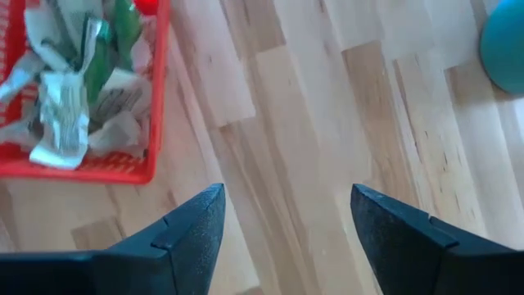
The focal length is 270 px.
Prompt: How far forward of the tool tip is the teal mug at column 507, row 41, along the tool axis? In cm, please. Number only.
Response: 14.5

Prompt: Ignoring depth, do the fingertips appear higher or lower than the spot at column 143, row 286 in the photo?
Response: higher

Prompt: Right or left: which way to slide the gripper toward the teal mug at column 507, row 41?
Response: right

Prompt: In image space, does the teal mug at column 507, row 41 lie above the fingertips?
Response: yes

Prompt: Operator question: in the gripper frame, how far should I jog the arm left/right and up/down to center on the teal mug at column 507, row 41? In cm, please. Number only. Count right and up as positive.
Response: (19.2, 6.2)

